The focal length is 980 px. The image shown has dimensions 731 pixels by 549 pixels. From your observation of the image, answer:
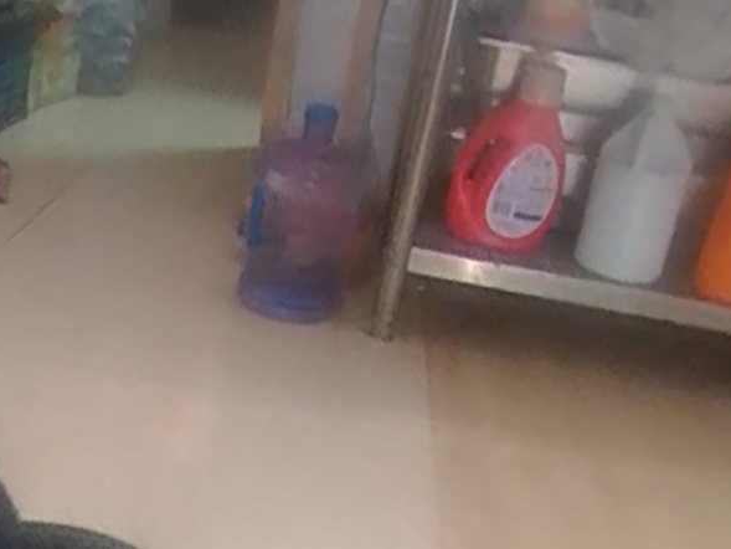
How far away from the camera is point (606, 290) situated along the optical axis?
64.39 inches

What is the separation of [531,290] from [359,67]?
21.56 inches

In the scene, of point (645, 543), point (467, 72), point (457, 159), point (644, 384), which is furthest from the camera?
point (467, 72)

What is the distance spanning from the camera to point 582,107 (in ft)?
6.501

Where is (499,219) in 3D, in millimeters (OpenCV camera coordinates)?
(242, -100, 1785)

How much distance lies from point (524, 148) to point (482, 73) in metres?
0.305

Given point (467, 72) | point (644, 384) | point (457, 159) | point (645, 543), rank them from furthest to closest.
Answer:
point (467, 72) → point (457, 159) → point (644, 384) → point (645, 543)

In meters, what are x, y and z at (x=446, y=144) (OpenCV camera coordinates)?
(0.145, -0.234, 1.772)

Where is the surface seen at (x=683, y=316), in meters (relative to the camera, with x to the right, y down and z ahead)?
(0.553, 0.073, 1.734)

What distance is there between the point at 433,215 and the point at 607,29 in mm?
550

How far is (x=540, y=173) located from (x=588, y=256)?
25.0 cm

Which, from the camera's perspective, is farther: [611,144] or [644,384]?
[611,144]

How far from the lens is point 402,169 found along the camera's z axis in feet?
5.493

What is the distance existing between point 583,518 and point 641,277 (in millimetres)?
556

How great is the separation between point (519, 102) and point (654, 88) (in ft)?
0.882

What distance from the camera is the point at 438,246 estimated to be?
6.058 feet

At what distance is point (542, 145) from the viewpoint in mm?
1686

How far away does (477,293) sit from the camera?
1.873m

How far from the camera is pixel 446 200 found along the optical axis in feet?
5.921

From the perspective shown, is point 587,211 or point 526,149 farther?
point 587,211

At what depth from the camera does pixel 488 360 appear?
5.855ft

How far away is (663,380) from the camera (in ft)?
5.236
